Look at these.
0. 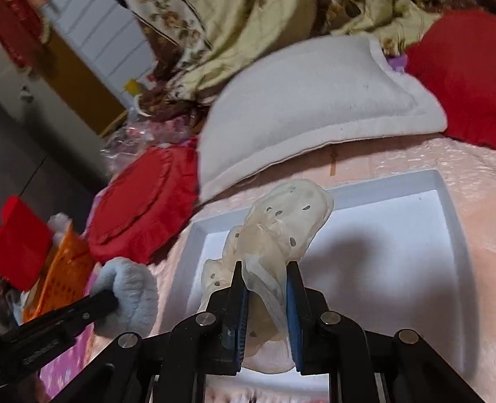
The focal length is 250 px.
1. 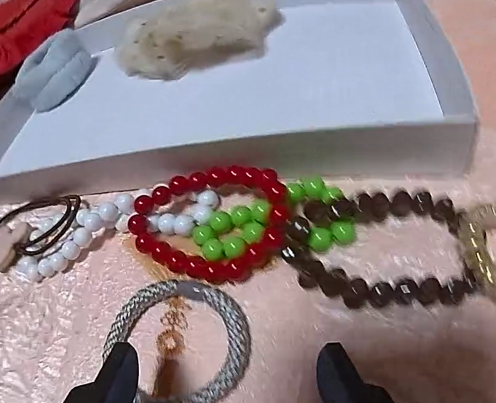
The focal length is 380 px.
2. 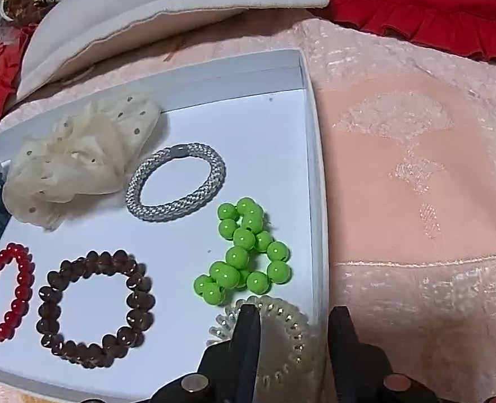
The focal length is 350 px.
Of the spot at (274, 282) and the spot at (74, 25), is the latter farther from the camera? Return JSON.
{"result": true}
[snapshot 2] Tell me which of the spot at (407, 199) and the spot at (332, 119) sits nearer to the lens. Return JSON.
{"result": "spot at (407, 199)"}
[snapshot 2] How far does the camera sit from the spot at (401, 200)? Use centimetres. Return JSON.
{"result_cm": 15.2}
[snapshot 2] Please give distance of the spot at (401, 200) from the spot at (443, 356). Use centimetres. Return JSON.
{"result_cm": 7.5}
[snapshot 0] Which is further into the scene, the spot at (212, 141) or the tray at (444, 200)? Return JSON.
{"result": "spot at (212, 141)"}
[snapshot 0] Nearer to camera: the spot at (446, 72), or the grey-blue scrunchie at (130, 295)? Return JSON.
{"result": "grey-blue scrunchie at (130, 295)"}
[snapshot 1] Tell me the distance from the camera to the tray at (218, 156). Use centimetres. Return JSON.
{"result_cm": 16.4}
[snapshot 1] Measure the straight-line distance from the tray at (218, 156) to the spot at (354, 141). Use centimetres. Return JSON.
{"result_cm": 5.8}
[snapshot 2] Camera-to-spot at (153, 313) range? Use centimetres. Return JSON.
{"result_cm": 15.0}
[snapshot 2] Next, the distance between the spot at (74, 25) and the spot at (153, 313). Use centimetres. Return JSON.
{"result_cm": 34.0}
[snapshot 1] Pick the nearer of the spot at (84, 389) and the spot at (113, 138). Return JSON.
{"result": "spot at (84, 389)"}
